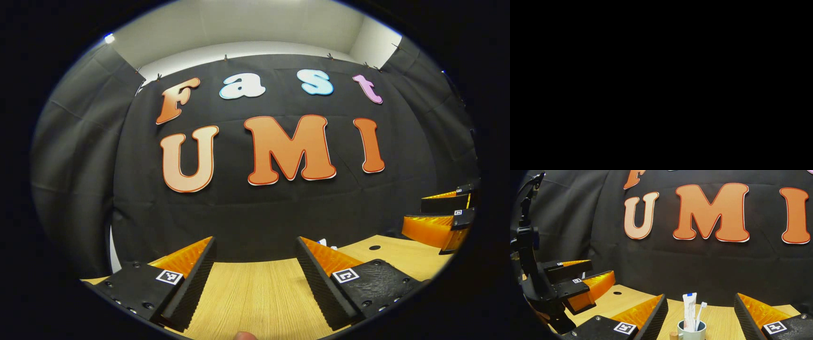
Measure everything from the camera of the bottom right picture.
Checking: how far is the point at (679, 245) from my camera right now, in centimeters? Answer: 61.2 centimeters
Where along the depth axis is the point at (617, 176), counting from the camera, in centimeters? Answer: 85.5 centimeters
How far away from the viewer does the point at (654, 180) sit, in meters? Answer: 0.661 meters
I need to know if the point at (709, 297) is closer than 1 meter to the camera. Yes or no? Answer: yes
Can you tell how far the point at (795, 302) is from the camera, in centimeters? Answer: 33.1 centimeters
